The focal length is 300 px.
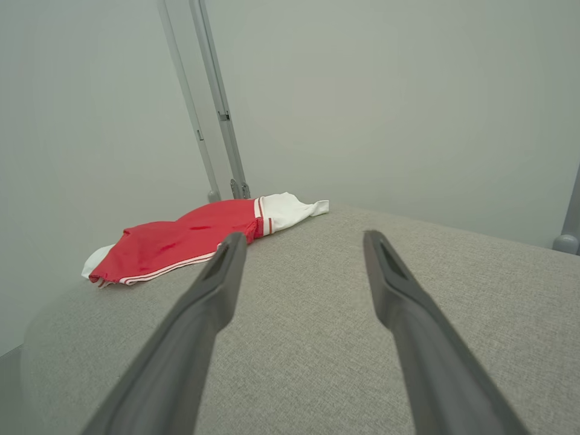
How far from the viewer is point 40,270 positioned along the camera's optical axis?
0.742 meters

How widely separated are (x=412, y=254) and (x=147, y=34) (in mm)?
900

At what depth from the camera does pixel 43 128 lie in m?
0.693

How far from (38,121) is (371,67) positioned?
0.775 meters

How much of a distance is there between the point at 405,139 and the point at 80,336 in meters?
0.676

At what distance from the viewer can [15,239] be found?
0.693 m

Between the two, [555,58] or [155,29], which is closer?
[555,58]

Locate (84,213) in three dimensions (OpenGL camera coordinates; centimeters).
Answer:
(-54.4, 1.0, -79.0)

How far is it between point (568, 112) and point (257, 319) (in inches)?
23.08

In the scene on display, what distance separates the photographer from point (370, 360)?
0.235 m

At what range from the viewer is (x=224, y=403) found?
9.21 inches

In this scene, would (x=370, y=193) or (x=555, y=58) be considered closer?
(x=555, y=58)

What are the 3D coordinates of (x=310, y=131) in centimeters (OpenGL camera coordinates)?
(5.8, 24.1, -83.6)

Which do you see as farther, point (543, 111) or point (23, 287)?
point (23, 287)

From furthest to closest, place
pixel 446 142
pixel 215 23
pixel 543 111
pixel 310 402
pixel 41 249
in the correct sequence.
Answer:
pixel 215 23 → pixel 41 249 → pixel 446 142 → pixel 543 111 → pixel 310 402

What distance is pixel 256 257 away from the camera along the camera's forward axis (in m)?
0.401

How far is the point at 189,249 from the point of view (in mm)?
460

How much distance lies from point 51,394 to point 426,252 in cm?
42.7

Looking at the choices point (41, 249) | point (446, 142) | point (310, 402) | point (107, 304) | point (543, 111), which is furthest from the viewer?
point (41, 249)

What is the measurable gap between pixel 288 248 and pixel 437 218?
1.473 ft

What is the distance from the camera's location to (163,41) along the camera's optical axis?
0.853m

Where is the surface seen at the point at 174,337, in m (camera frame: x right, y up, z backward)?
(-0.026, -0.027, -0.068)

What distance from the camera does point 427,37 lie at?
559 mm
